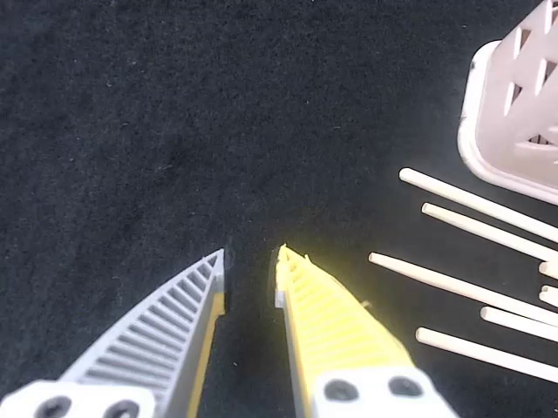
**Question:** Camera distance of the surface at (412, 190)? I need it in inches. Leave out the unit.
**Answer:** 6.6

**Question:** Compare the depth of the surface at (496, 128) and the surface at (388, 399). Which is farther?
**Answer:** surface at (496, 128)

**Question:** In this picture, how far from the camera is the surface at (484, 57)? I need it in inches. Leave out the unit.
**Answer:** 7.2

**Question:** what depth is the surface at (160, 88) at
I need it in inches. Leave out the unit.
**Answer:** 6.6

